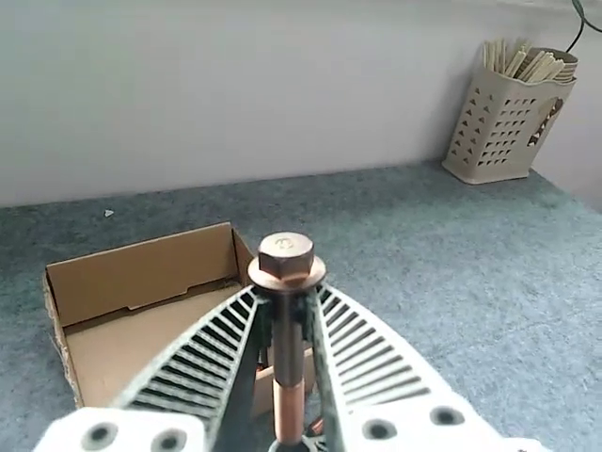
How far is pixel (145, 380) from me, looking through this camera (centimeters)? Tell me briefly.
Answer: Approximately 8.8 centimeters.
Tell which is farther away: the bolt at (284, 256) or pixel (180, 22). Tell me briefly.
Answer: Pixel (180, 22) is further.
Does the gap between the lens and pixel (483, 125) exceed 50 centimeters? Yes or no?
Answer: Yes
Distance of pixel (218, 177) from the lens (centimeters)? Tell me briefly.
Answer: The camera is 53.6 centimeters from pixel (218, 177).
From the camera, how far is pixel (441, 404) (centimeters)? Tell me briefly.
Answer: 7.7 centimeters, roughly.
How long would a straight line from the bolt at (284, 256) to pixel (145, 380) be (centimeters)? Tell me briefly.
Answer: 4.7 centimeters or so.
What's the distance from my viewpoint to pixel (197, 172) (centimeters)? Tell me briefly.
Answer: About 51.8 centimeters from the camera.
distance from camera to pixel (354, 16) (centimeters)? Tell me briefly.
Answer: Roughly 48.4 centimeters from the viewpoint.
